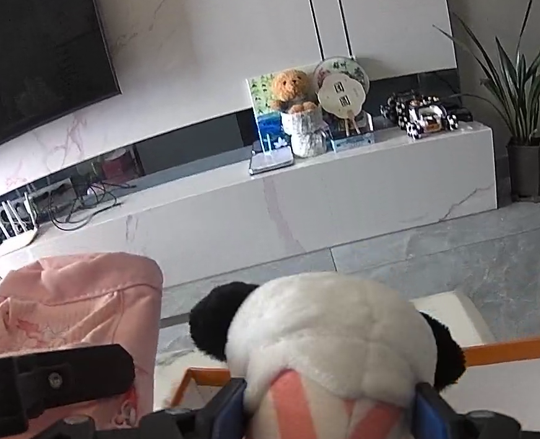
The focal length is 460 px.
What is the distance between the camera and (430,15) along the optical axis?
1.527 m

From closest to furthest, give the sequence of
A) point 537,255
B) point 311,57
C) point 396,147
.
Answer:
1. point 537,255
2. point 396,147
3. point 311,57

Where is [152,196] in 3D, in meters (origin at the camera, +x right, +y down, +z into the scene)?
(-0.428, -0.088, 1.654)

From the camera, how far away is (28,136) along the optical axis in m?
1.682

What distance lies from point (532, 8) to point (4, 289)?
6.424 feet

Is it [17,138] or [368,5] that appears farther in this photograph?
[17,138]

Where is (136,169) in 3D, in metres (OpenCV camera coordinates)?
(-0.524, -0.202, 1.772)

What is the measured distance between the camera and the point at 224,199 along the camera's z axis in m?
1.528

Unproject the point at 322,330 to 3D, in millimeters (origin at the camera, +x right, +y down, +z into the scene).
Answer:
(14, 30, 124)

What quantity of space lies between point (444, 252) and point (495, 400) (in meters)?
1.157

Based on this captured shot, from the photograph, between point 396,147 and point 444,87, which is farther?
point 444,87

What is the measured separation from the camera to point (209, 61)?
1.600 m

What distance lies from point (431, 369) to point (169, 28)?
5.428 feet

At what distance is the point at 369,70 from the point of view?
63.51 inches

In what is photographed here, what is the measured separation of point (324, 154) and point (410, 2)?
656mm

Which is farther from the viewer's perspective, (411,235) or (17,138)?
(17,138)

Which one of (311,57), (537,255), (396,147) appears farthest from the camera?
(311,57)

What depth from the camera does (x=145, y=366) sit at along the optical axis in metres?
0.186

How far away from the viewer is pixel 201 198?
1.523 metres

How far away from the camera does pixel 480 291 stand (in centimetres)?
114.9

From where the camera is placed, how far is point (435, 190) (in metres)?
1.515

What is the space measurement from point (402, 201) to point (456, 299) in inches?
41.86

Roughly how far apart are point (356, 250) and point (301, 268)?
193 mm
